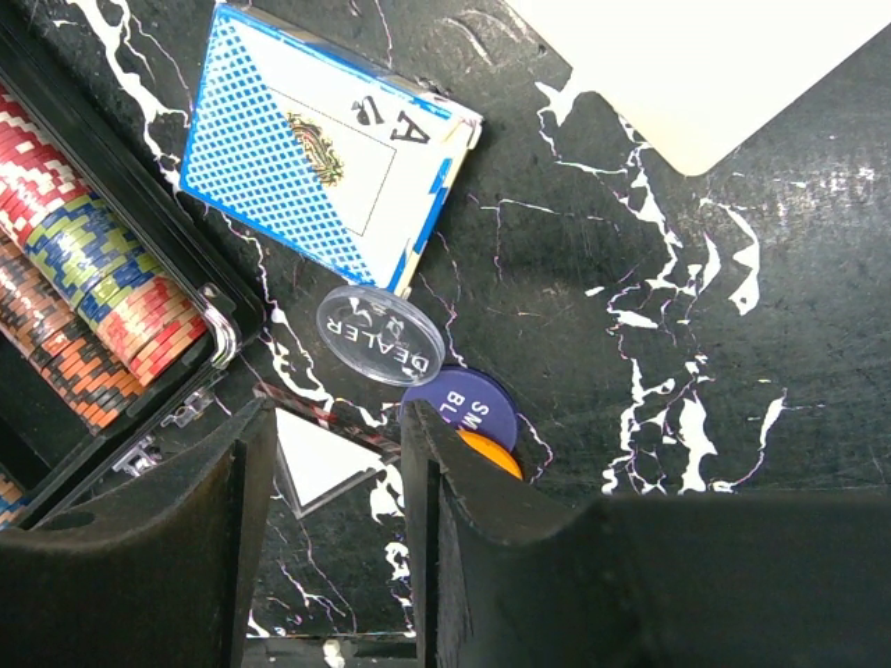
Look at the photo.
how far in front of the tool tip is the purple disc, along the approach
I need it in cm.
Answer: roughly 5.0 cm
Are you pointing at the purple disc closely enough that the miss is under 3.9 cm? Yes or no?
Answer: no
